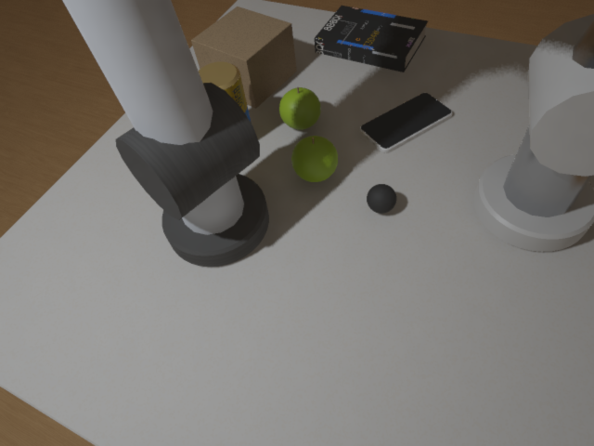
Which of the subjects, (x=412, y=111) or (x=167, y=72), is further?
(x=412, y=111)

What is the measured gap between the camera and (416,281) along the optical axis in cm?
54.1

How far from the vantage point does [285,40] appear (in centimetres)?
74.0

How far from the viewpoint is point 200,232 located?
56.8cm

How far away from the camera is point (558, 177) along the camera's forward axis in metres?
0.482

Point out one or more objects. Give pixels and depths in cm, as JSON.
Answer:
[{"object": "ball", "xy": [381, 198], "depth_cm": 57.5}, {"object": "book", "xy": [371, 37], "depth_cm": 79.9}]

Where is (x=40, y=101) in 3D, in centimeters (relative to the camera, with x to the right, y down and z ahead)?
(-111.7, -52.7, 193.3)

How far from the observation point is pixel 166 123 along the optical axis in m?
0.427

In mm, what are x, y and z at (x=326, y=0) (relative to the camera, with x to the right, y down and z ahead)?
(146, -1108, 2214)

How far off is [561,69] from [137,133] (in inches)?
16.32

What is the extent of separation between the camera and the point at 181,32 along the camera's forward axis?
40.3cm

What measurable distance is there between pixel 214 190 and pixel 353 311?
0.701ft

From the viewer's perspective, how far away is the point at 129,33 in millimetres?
363

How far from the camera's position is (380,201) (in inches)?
22.69

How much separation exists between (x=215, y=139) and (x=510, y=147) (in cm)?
44.3

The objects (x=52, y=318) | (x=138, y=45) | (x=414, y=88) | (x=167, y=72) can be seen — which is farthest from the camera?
(x=414, y=88)

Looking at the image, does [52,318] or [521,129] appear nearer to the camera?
[52,318]

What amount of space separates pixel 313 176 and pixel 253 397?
0.295 metres
